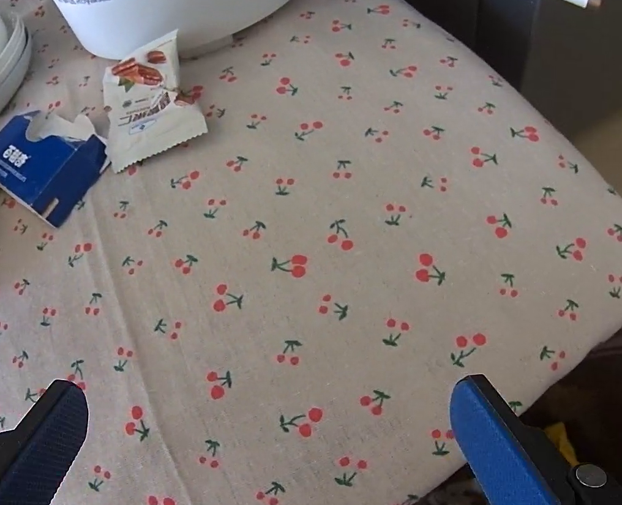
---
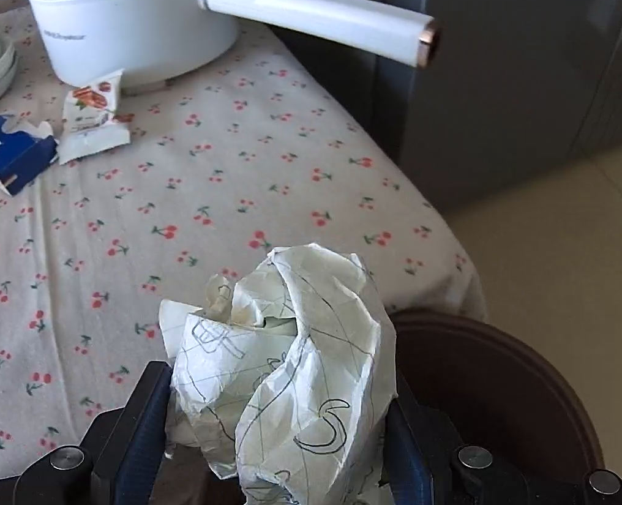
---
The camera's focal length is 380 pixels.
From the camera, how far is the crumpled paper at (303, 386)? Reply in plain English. That's 8.9 cm.
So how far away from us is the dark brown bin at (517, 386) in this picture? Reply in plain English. Close to 27.9 cm.
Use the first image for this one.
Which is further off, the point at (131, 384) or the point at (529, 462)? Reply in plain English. It would be the point at (131, 384).
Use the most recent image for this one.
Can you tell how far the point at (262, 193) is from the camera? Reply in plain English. Roughly 30.9 cm from the viewpoint.
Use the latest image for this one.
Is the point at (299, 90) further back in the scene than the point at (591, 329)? no
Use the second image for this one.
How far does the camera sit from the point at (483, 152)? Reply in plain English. Approximately 58.2 cm.
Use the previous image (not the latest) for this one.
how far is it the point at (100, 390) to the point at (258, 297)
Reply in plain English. I'd say 9.3 cm.
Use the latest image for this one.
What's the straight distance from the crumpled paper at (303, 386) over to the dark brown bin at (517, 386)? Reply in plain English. It's about 25.2 cm.
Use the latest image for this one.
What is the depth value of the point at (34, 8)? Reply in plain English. I'd estimate 32.2 cm.
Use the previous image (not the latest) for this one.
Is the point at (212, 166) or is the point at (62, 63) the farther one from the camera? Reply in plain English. The farther one is the point at (62, 63).
